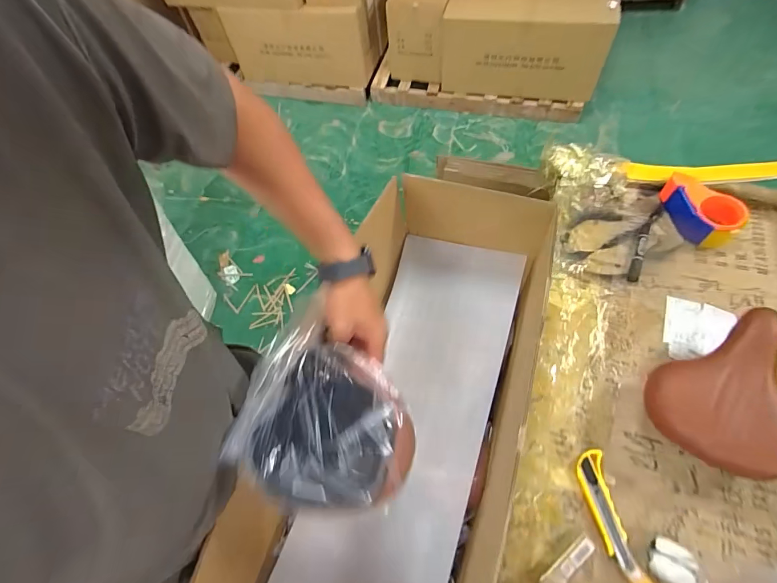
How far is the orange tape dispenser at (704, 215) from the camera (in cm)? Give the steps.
Edges: (659, 192), (740, 229)
True size across the line of sight ~ 18.1 cm
Apparent size = sqrt((740 - 659)**2 + (229 - 192)**2) = 89 px
Focal length ~ 390 px
Depth = focal length * true size / apparent size = 390 * 18.1 / 89 = 79.3 cm
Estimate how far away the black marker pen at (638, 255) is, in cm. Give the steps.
Edges: (647, 219), (631, 282)
True size across the line of sight ~ 13.2 cm
Apparent size = sqrt((647 - 631)**2 + (282 - 219)**2) = 65 px
Depth = focal length * true size / apparent size = 390 * 13.2 / 65 = 79.2 cm
